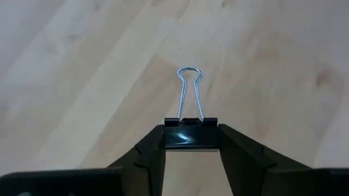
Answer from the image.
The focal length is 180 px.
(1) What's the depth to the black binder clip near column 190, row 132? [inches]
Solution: 3.9 inches
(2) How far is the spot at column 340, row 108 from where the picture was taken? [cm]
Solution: 17.1 centimeters
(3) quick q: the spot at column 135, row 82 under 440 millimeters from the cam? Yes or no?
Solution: yes
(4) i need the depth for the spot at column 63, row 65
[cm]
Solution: 20.6 centimeters
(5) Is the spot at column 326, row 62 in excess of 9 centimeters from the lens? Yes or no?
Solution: yes
